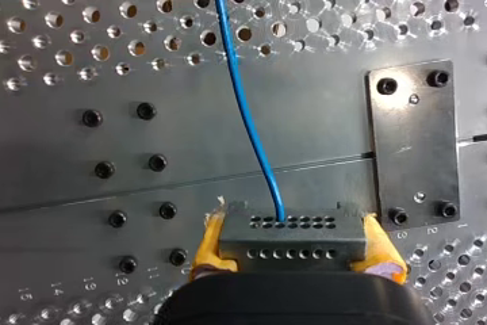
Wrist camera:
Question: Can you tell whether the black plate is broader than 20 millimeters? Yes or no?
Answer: yes

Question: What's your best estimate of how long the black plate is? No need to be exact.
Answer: 99 millimeters

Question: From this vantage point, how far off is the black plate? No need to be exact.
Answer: 248 millimeters

